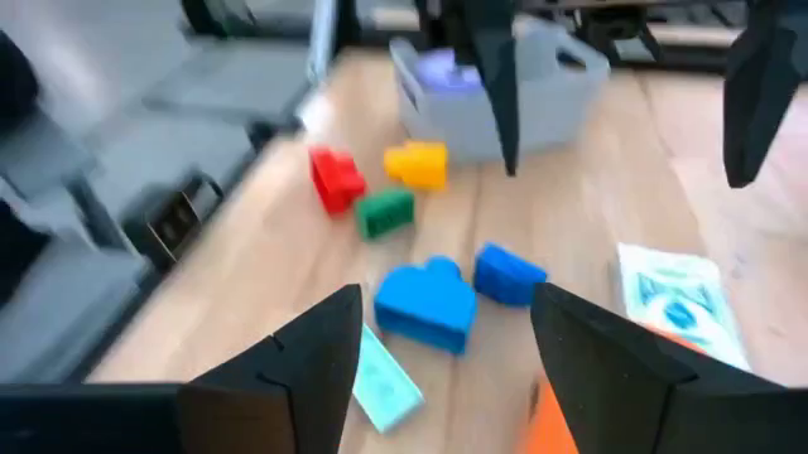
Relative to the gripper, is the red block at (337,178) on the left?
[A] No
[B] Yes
B

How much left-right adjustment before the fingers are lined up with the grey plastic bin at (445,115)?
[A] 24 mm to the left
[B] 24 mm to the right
B

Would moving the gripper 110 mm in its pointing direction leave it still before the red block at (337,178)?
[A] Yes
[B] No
A

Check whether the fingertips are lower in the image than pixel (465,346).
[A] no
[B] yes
A

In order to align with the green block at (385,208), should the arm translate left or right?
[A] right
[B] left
B

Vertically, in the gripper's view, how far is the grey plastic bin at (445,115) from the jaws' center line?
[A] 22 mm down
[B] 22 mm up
B

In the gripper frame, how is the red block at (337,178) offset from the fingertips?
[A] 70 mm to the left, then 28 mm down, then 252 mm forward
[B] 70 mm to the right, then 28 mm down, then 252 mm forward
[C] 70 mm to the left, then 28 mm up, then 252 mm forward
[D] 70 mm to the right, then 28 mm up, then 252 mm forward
A

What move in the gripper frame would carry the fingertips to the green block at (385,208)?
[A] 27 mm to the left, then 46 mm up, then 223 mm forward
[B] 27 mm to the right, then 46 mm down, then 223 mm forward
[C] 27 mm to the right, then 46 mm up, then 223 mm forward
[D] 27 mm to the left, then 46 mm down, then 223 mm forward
D

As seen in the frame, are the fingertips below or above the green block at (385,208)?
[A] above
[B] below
B

